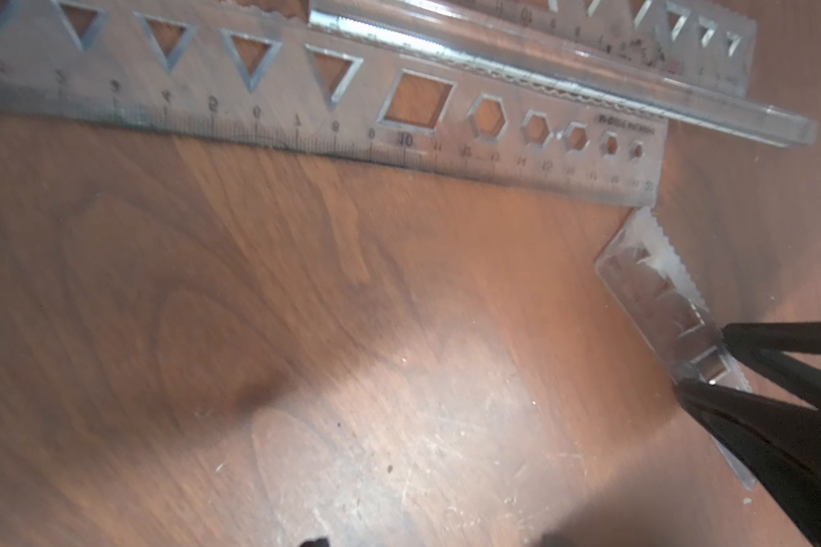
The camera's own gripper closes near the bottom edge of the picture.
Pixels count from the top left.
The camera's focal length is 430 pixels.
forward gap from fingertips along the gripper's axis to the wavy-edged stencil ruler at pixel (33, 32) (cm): 4.8
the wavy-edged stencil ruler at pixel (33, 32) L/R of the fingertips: left
